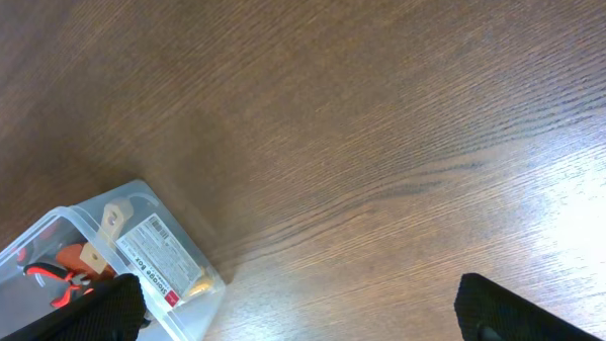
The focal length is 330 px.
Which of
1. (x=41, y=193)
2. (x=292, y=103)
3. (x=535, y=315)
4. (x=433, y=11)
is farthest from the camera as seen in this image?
(x=41, y=193)

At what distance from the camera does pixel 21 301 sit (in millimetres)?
440

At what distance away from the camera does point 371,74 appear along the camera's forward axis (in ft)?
0.87

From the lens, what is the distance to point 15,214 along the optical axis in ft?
1.39

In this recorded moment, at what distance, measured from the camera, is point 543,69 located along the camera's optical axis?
23.7cm

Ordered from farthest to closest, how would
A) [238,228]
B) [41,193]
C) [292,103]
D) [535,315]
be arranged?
[41,193]
[238,228]
[292,103]
[535,315]

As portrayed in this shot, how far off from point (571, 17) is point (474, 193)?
0.14 meters

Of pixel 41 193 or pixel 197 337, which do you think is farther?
pixel 41 193

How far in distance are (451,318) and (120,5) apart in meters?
0.43

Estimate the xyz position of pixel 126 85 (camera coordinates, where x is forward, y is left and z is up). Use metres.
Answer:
(0.319, 0.174, 0.084)

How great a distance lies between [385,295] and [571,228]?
0.17m

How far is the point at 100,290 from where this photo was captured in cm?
7.9

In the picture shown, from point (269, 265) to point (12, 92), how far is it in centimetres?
34.5

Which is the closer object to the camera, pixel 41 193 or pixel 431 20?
pixel 431 20

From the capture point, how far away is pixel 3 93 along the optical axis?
359 mm

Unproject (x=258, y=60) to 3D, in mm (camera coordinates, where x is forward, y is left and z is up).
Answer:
(281, 38, 95)

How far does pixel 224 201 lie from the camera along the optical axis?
0.34 metres

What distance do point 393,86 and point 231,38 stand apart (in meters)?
0.14

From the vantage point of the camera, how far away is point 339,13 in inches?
10.01

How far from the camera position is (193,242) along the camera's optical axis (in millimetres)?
366

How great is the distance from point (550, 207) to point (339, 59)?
0.21 metres

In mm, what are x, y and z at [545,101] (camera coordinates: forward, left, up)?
(243, -178, 51)

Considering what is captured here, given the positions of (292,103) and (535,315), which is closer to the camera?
(535,315)
